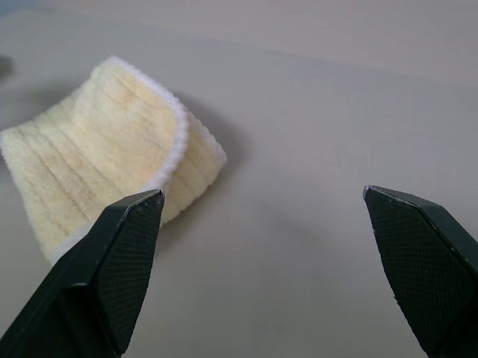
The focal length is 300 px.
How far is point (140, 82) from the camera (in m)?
0.219
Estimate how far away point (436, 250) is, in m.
0.066
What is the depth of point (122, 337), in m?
0.067
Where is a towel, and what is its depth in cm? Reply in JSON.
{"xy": [122, 138], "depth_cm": 21.2}
